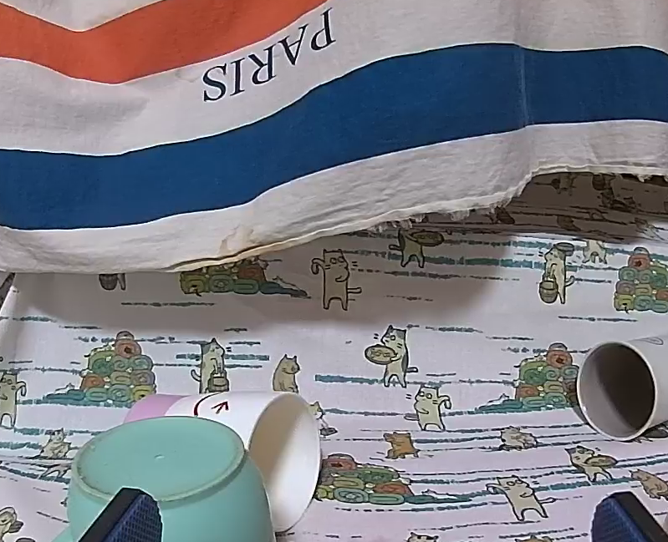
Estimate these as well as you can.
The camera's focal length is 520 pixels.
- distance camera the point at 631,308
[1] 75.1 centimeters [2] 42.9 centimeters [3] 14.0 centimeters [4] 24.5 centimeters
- 2
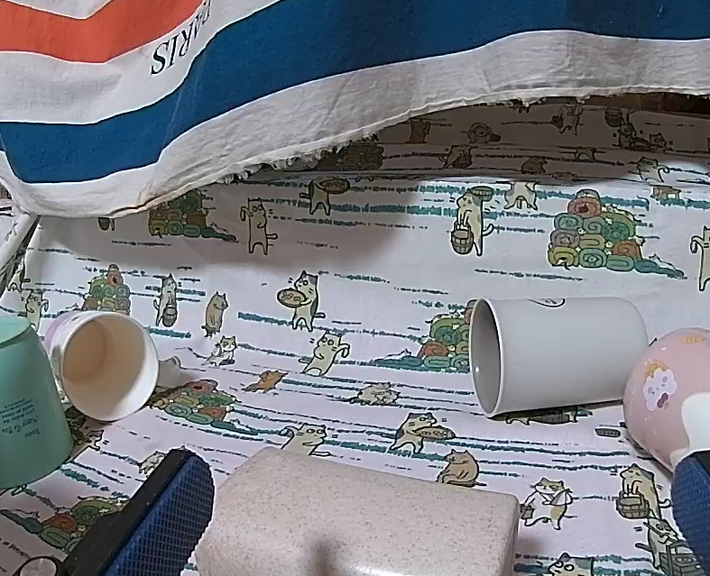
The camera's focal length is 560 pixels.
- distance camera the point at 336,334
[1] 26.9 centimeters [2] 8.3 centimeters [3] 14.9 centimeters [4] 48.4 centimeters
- 4
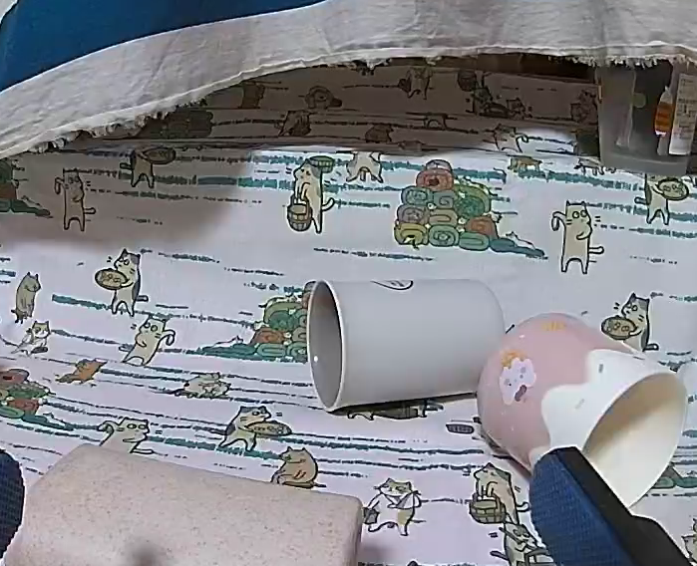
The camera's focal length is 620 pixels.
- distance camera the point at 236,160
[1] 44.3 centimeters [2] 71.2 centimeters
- 1
